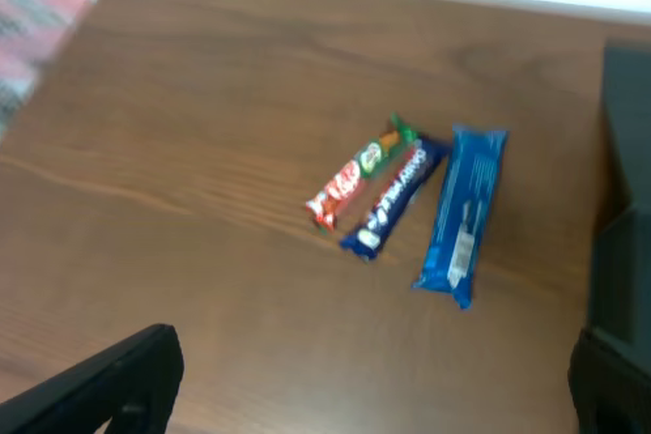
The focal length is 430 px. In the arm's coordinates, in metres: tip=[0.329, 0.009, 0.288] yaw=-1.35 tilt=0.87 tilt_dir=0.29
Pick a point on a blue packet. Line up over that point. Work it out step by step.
Blue packet: at (471, 178)
Going straight down, the gripper lands at: (395, 376)
Offset right in the picture ≈ 0.071 m
Offset up in the picture ≈ 0.167 m
Picture right, in the arm's axes = (cos(yaw), sin(yaw)) = (cos(-1.35), sin(-1.35)) = (0.219, -0.976)
Picture up, in the arm's axes = (-sin(yaw), cos(yaw)) = (0.976, 0.219)
Move = offset right * picture right + offset up * picture up = 0.071 * (0.219, -0.976) + 0.167 * (0.976, 0.219) = (0.179, -0.033) m
Goal = tip + move = (0.329, 0.009) + (0.179, -0.033) = (0.508, -0.024) m
Distance to move = sqrt(0.179^2 + (-0.033)^2) = 0.182 m
Lined up before moving (within 0.02 m)? 0.182 >= 0.02, so no
